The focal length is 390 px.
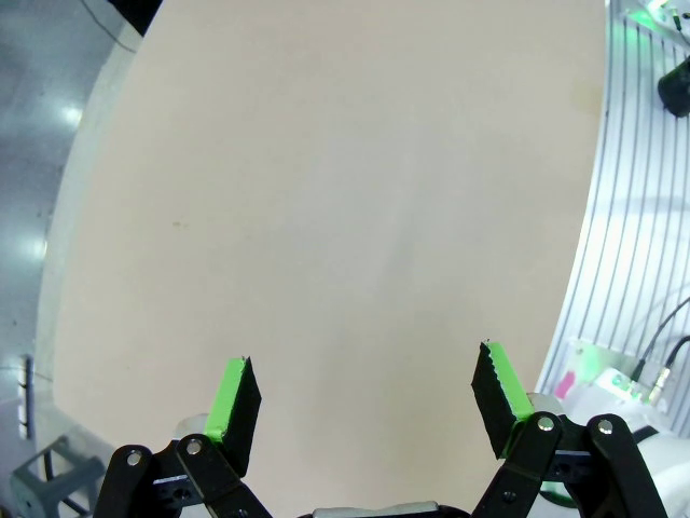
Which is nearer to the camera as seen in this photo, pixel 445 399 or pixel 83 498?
pixel 445 399

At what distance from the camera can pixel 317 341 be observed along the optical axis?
40.4 centimetres

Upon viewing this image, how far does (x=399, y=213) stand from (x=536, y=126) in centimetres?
18.3

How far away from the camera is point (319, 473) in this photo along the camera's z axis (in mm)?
401

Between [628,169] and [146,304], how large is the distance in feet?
2.342

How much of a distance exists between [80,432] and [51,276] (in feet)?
2.547

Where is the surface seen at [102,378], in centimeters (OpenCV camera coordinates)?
(-32.8, 15.4, 44.5)

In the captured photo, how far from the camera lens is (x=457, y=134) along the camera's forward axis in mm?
386

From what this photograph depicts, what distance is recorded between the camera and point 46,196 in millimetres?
1509

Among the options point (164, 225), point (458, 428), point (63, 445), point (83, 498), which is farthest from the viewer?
point (63, 445)

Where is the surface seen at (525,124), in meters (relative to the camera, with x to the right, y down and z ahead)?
(0.196, -0.152, 0.376)

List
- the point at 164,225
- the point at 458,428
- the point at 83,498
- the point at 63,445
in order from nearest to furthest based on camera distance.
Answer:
1. the point at 458,428
2. the point at 164,225
3. the point at 83,498
4. the point at 63,445

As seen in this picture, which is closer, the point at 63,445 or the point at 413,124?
the point at 413,124

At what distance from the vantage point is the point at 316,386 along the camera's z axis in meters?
0.403

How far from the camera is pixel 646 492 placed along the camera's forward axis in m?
0.062

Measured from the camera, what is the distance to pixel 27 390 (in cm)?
154.9

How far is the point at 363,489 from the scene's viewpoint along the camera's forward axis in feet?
1.292

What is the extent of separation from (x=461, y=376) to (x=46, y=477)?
6.827ft

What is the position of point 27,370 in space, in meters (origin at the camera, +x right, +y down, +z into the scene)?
(-1.682, 0.561, 1.531)

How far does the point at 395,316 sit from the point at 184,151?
30.9 cm

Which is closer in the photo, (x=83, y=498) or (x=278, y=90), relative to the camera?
(x=278, y=90)

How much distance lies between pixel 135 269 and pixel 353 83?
34.0cm

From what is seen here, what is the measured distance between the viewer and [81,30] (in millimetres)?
1497
